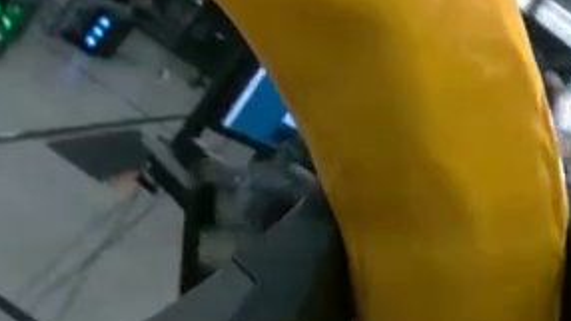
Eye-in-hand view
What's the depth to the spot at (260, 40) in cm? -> 7.8cm
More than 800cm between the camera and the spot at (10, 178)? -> nope
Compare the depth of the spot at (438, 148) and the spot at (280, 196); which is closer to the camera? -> the spot at (438, 148)
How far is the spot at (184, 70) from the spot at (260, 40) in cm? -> 606.5cm
